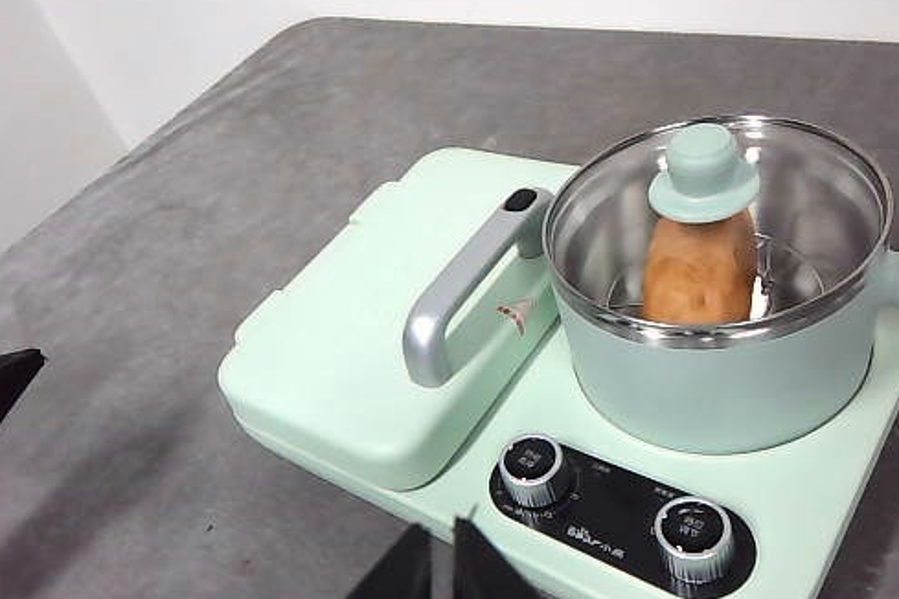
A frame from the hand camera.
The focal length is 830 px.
**Question:** The gripper's maximum opening is 2 centimeters. Is the green knob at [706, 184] too wide to go between the fingers? Return a boolean.
**Answer:** True

**Question:** For the orange-brown potato to end up at the lid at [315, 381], does it shift right or left?
**Answer:** Left.

**Question:** How do I get the green knob at [706, 184] to the location of the lid at [315, 381]? Answer in camera directions: left/right, up/down, forward/back. [cm]
**Answer:** 19.0 centimeters to the left, 9.1 centimeters down and 11.2 centimeters forward.

